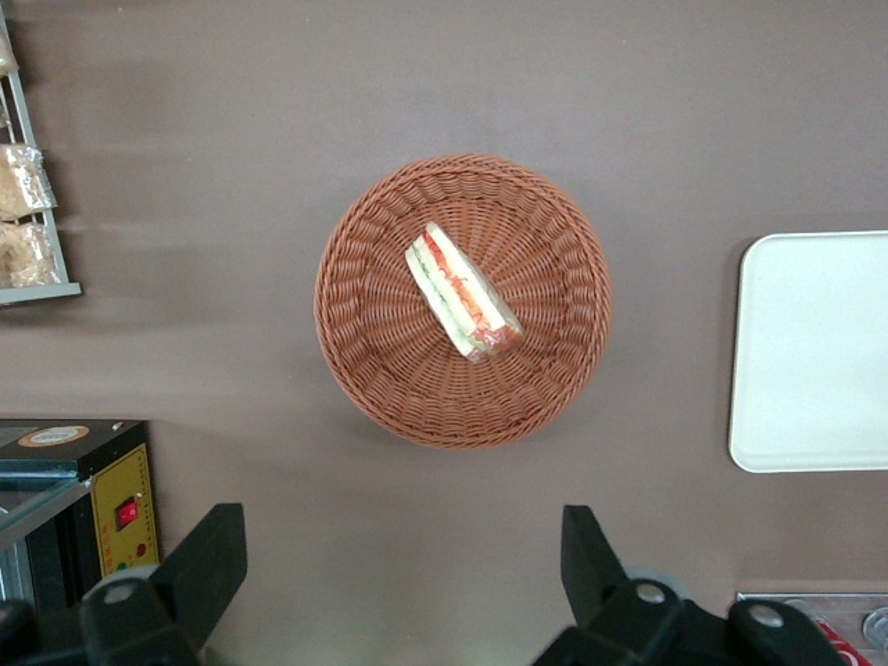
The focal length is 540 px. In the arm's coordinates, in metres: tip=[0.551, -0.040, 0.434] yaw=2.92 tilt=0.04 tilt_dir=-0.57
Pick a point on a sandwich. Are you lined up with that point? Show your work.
Sandwich: pixel (461, 293)
Going straight down, the gripper lands at: (448, 327)
Error right in the picture ~ 0.016 m
Error up in the picture ~ 0.044 m
Picture right, in the arm's axes = (cos(yaw), sin(yaw)) = (cos(2.92), sin(2.92)) = (-0.976, 0.220)
Picture up, in the arm's axes = (-sin(yaw), cos(yaw)) = (-0.220, -0.976)
Move = error right * picture right + error up * picture up = 0.016 * (-0.976, 0.220) + 0.044 * (-0.220, -0.976) = (-0.025, -0.039) m
New position = tip + move = (0.551, -0.040) + (-0.025, -0.039) = (0.526, -0.079) m
Length of the move = sqrt((-0.025)**2 + (-0.039)**2) = 0.046 m
Lined up (within 0.02 m)? 0.046 >= 0.02, so no
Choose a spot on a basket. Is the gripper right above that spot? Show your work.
Basket: pixel (366, 361)
Going straight down, the gripper lands at: (448, 327)
Error right in the picture ~ -0.087 m
Error up in the picture ~ -0.034 m
Picture right, in the arm's axes = (cos(yaw), sin(yaw)) = (cos(2.92), sin(2.92)) = (-0.976, 0.220)
Picture up, in the arm's axes = (-sin(yaw), cos(yaw)) = (-0.220, -0.976)
Move = error right * picture right + error up * picture up = -0.087 * (-0.976, 0.220) + (-0.034) * (-0.220, -0.976) = (0.092, 0.014) m
New position = tip + move = (0.551, -0.040) + (0.092, 0.014) = (0.643, -0.026) m
Length of the move = sqrt(0.092**2 + 0.014**2) = 0.093 m
Lined up (within 0.02 m)? 0.093 >= 0.02, so no
